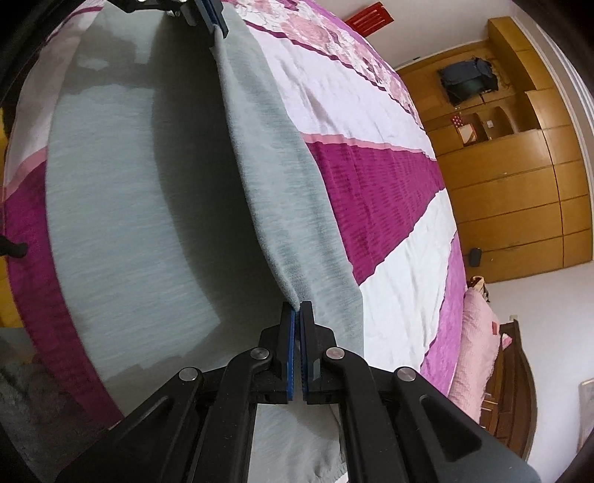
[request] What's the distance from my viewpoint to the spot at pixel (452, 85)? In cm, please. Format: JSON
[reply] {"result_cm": 181.9}
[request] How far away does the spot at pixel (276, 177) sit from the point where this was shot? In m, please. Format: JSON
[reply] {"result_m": 0.129}
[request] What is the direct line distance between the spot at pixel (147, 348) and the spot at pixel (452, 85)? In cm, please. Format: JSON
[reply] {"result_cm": 342.3}
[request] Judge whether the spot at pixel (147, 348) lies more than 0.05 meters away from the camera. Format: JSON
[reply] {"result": true}
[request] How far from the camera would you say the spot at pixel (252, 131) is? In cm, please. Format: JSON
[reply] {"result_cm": 12.4}
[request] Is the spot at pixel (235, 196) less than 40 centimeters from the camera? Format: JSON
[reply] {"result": true}
